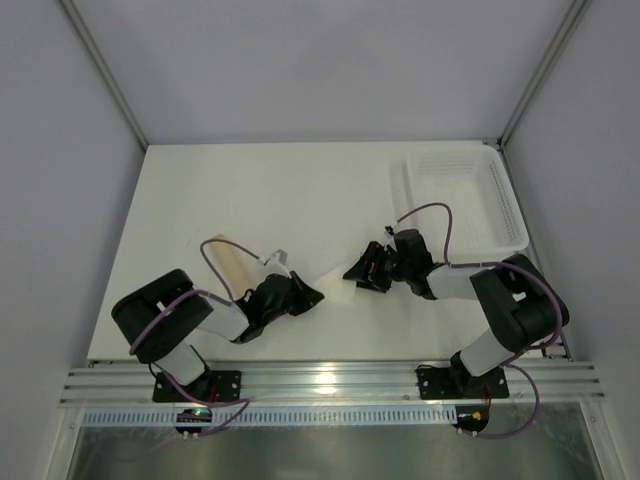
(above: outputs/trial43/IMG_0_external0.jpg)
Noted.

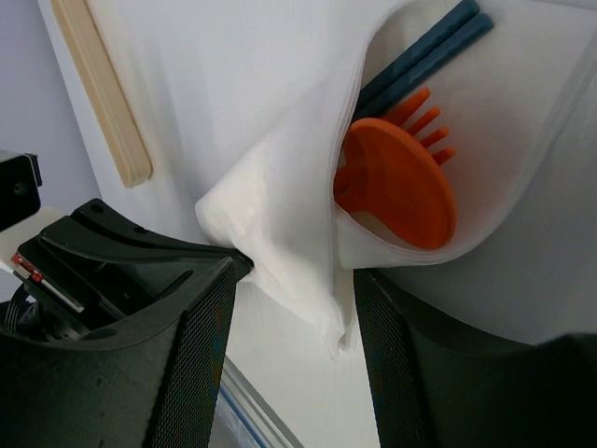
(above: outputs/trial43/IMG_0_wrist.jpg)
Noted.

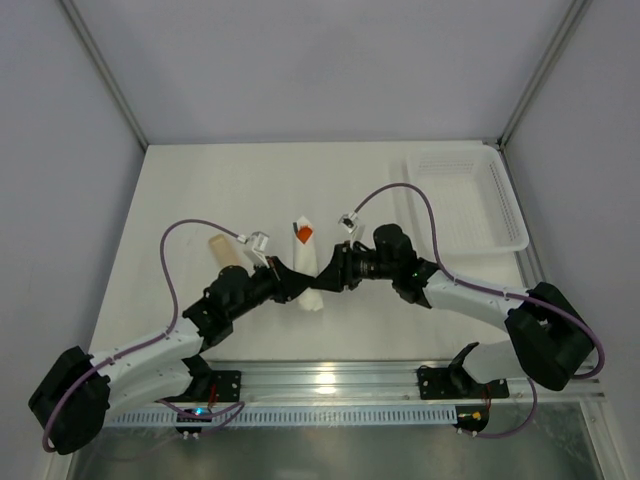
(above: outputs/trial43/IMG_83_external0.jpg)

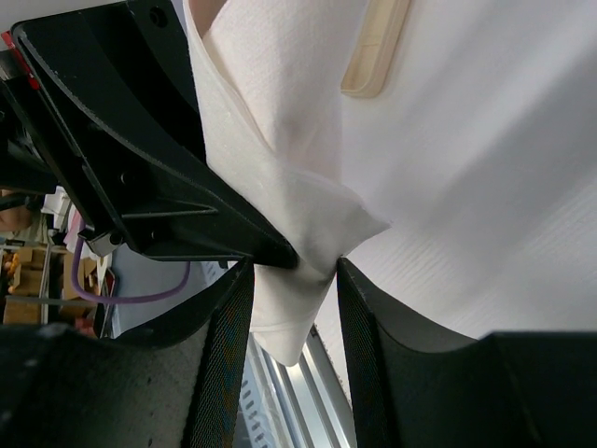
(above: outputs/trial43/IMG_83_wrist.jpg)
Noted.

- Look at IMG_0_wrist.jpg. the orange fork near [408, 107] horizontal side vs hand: right
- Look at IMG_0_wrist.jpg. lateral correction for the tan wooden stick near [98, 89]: 7.2 inches to the left
